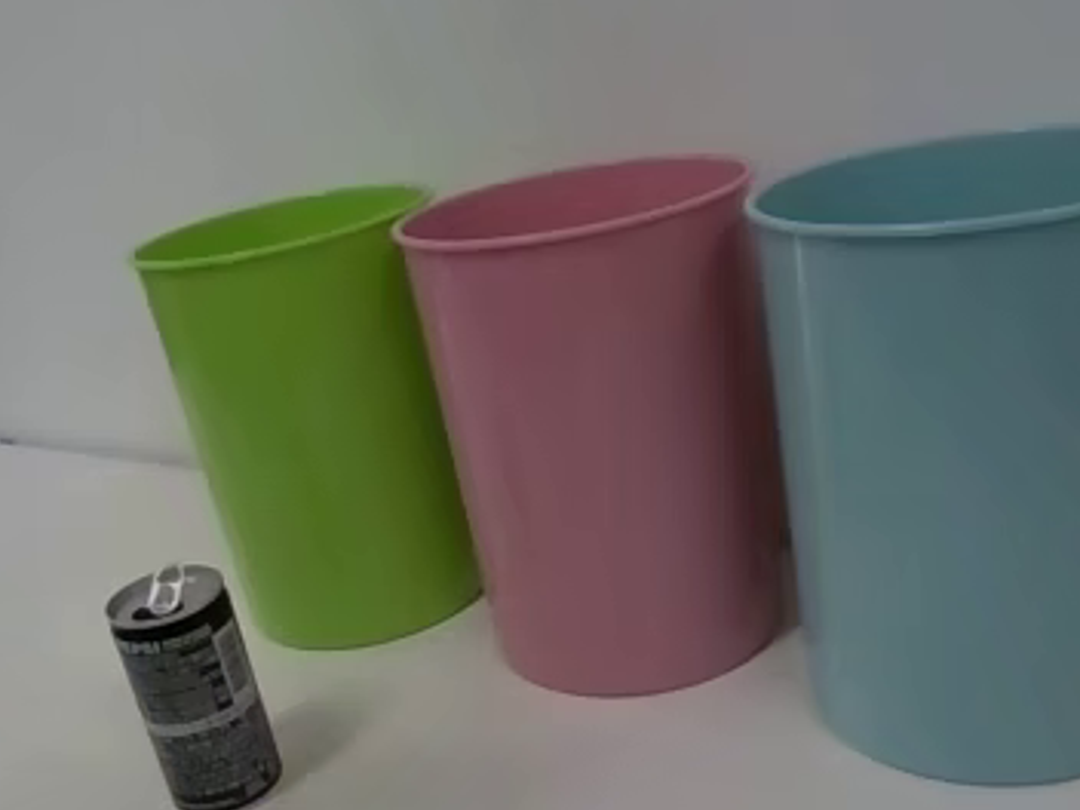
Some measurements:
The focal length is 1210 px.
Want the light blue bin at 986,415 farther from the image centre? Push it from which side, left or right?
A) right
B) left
B) left
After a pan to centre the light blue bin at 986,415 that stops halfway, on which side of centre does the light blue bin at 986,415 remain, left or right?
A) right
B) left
A) right
